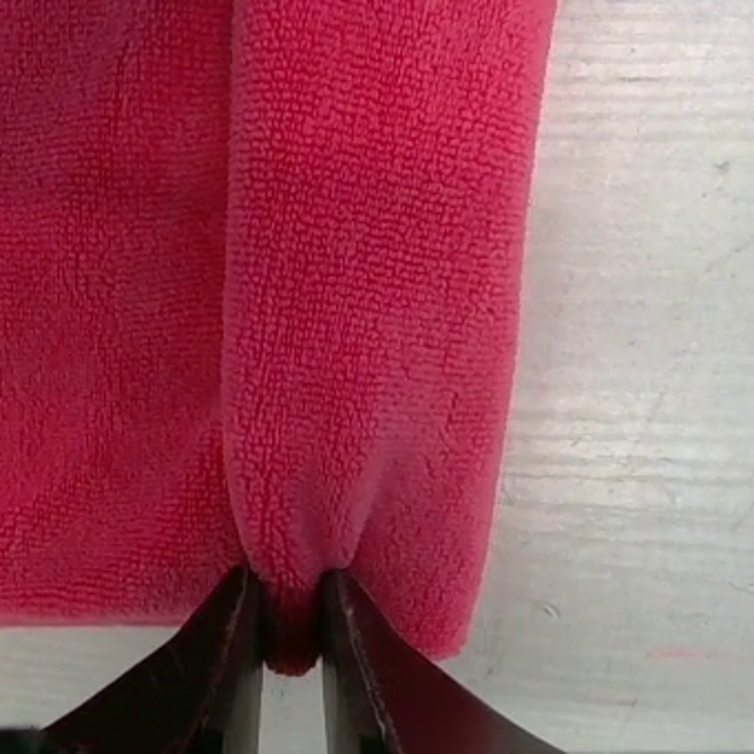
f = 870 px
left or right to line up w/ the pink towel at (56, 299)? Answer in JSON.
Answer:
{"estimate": "left"}
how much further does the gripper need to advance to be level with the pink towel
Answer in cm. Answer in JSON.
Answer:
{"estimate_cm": 4.1}
